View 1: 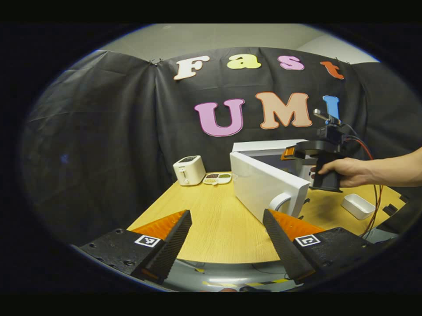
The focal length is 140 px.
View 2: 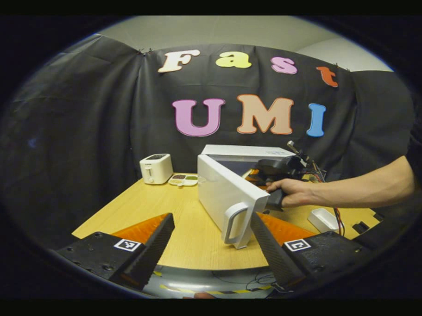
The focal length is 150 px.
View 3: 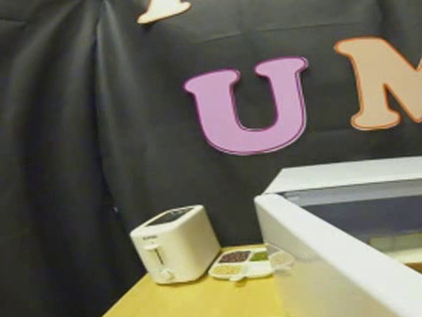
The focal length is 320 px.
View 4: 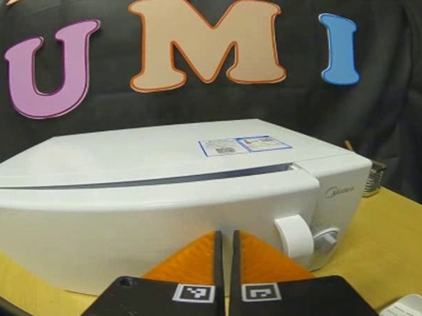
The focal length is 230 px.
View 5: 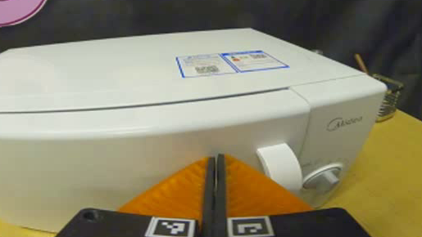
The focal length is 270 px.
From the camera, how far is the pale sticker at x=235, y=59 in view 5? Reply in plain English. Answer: The picture puts the pale sticker at x=235, y=59 in view 5 at a depth of 23.1 cm.
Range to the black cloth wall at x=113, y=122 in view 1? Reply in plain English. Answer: From where the picture was taken, the black cloth wall at x=113, y=122 in view 1 is about 62.1 cm away.
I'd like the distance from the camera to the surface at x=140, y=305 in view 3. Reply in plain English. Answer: The surface at x=140, y=305 in view 3 lies at roughly 57.6 cm from the camera.
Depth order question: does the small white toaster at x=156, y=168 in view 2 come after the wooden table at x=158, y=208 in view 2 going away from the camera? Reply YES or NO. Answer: YES.
